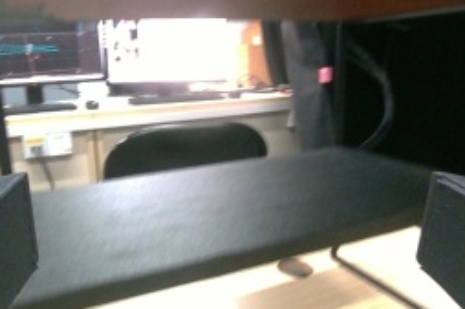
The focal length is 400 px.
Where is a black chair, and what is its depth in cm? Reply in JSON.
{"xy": [183, 147], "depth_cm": 103.1}
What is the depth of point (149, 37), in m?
1.881
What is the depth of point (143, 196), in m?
0.357
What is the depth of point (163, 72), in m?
1.939
